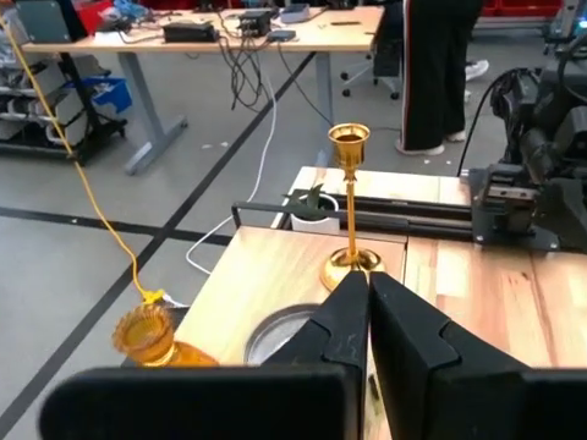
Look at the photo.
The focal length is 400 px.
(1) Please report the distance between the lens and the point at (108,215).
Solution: The depth is 227.4 centimeters.
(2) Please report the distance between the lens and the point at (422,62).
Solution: The depth is 200.8 centimeters.
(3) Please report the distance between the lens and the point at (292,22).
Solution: The depth is 219.2 centimeters.
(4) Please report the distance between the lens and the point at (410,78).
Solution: The depth is 207.0 centimeters.
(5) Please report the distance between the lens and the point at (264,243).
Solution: The depth is 45.7 centimeters.
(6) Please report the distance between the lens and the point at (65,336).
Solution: The depth is 165.6 centimeters.
